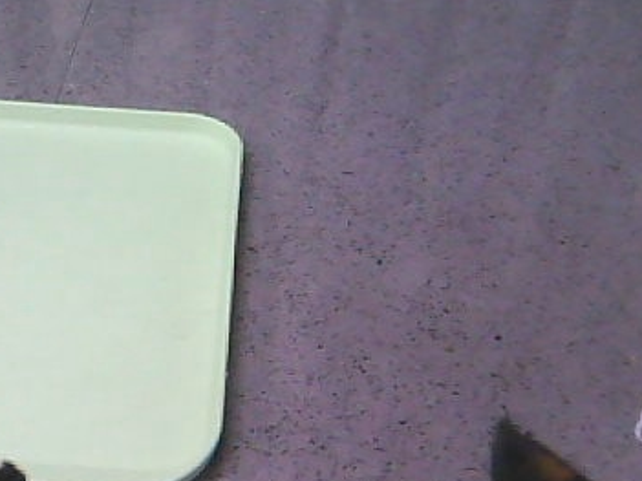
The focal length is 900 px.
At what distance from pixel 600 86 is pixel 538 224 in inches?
6.64

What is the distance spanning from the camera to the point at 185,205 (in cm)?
46.8

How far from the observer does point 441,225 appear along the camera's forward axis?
48.0 centimetres

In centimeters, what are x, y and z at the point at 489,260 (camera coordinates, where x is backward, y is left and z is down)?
(-46.2, -8.4, 1.0)

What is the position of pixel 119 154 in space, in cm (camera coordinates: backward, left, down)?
(-50.0, 11.3, -4.8)

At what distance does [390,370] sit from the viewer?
39.5 centimetres

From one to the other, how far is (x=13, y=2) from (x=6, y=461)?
0.42 metres

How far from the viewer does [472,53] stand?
0.64 m

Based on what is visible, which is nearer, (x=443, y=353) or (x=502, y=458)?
(x=502, y=458)

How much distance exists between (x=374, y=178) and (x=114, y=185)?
0.14 metres

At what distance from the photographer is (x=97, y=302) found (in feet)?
1.33

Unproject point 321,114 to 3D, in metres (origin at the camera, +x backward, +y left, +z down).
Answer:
(-0.559, 0.000, -0.077)

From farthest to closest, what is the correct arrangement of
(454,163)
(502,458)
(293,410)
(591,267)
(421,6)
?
(421,6) → (454,163) → (591,267) → (293,410) → (502,458)

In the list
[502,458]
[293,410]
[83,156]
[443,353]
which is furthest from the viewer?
[83,156]

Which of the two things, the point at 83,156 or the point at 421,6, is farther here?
the point at 421,6

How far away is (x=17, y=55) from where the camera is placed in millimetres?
584

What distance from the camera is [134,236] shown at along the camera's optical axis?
1.456 feet

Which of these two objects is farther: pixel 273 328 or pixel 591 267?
pixel 591 267

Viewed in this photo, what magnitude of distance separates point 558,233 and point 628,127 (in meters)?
0.13

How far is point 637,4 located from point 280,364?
47.9 centimetres

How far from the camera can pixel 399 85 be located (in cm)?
59.6

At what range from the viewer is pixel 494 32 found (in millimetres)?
668

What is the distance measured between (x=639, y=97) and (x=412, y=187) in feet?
0.63
